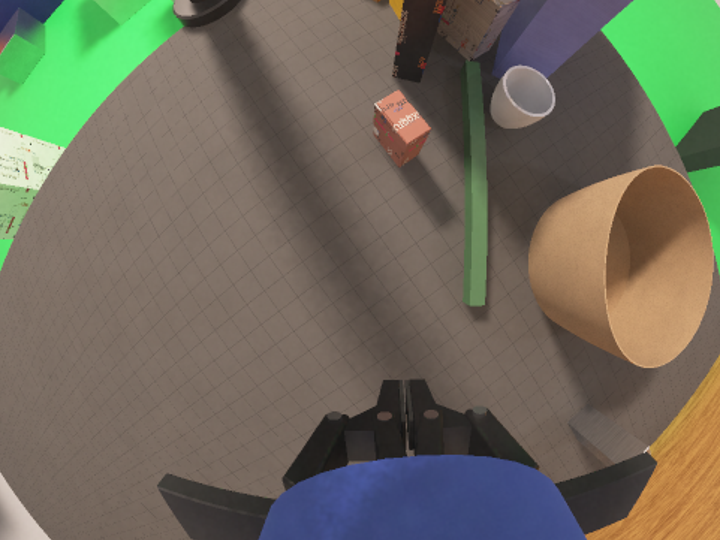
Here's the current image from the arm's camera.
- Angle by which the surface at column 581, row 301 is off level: 89 degrees
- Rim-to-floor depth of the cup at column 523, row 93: 4.4 cm
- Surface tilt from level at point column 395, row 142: 89 degrees
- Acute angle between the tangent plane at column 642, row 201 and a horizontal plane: 87 degrees
